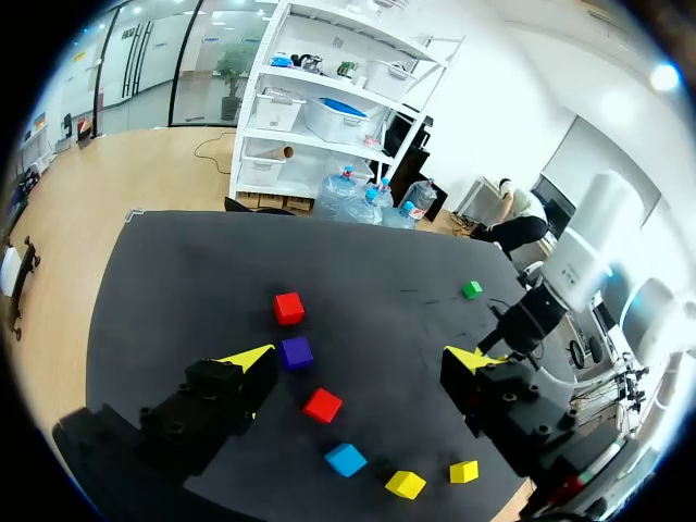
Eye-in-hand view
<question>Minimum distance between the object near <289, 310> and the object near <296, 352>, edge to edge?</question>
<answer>2.9 cm</answer>
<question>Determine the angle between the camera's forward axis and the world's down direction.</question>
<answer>48°</answer>
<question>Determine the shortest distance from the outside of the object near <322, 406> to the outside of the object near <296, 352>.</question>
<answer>3.2 cm</answer>
